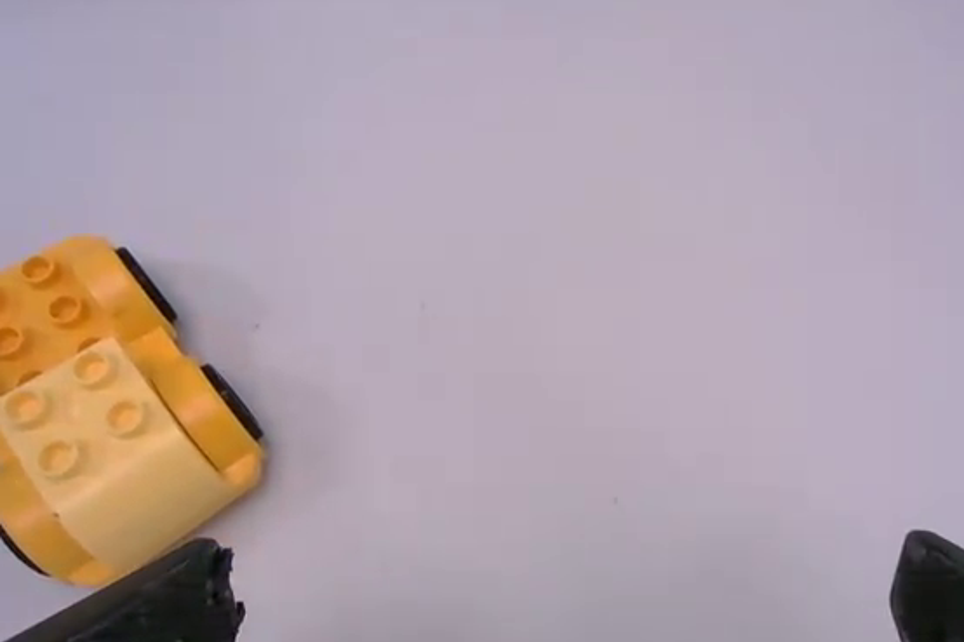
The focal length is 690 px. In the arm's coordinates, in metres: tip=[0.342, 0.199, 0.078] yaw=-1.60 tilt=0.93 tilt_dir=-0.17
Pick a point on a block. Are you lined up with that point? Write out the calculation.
Block: pixel (122, 482)
Spot straight below the gripper: (494, 623)
Error right in the image: about -0.095 m
Error up in the image: about 0.028 m
Image right, in the arm's axes = (cos(yaw), sin(yaw)) = (cos(-1.60), sin(-1.60)) = (-0.029, -1.000)
Image up, in the arm's axes = (-sin(yaw), cos(yaw)) = (1.000, -0.029)
Move = error right * image right + error up * image up = -0.095 * (-0.029, -1.000) + 0.028 * (1.000, -0.029) = (0.031, 0.094) m
Goal = tip + move = (0.342, 0.199) + (0.031, 0.094) = (0.373, 0.293) m
Distance to move = sqrt(0.031^2 + 0.094^2) = 0.099 m
Lined up (within 0.02 m)? 0.099 >= 0.02, so no
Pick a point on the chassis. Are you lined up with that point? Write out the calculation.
Chassis: pixel (105, 296)
Spot straight below the gripper: (494, 623)
Error right in the image: about -0.115 m
Error up in the image: about 0.081 m
Image right, in the arm's axes = (cos(yaw), sin(yaw)) = (cos(-1.60), sin(-1.60)) = (-0.029, -1.000)
Image up, in the arm's axes = (-sin(yaw), cos(yaw)) = (1.000, -0.029)
Move = error right * image right + error up * image up = -0.115 * (-0.029, -1.000) + 0.081 * (1.000, -0.029) = (0.084, 0.113) m
Goal = tip + move = (0.342, 0.199) + (0.084, 0.113) = (0.426, 0.312) m
Distance to move = sqrt(0.084^2 + 0.113^2) = 0.141 m
Lined up (within 0.02 m)? 0.141 >= 0.02, so no
